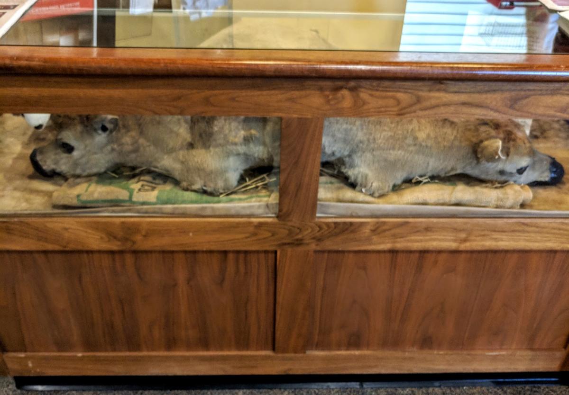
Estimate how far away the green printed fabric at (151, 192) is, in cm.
93.3
